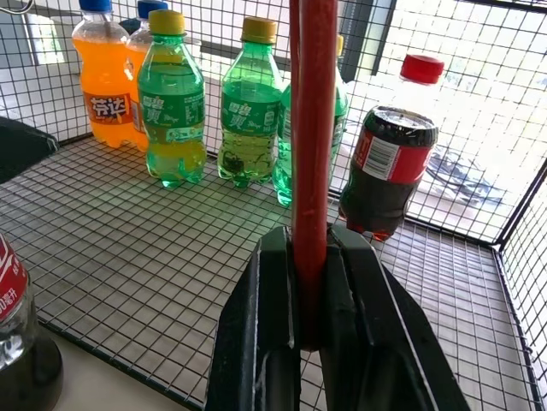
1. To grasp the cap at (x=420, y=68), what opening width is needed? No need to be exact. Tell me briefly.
20 millimetres
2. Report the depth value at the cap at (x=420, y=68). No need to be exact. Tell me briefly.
Estimated at 253 millimetres.
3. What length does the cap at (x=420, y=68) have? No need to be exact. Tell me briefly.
About 29 millimetres.
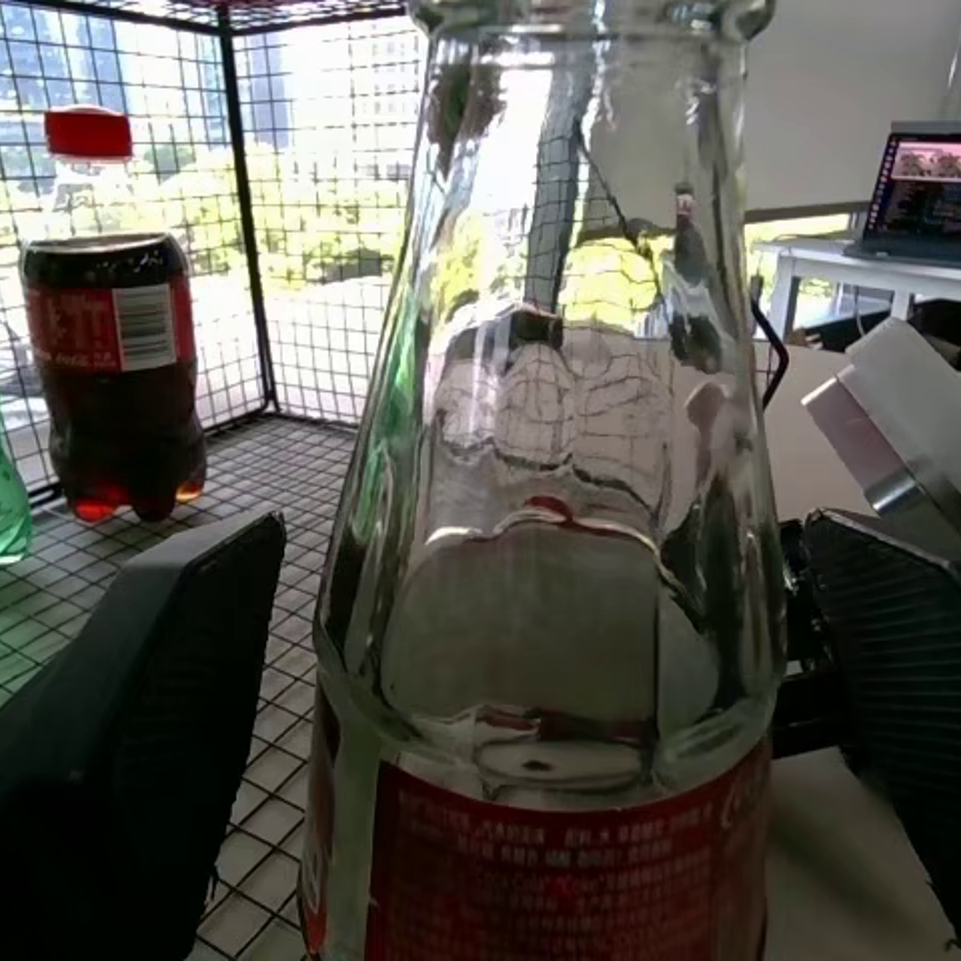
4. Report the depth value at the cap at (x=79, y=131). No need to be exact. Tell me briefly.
Estimated at 290 millimetres.
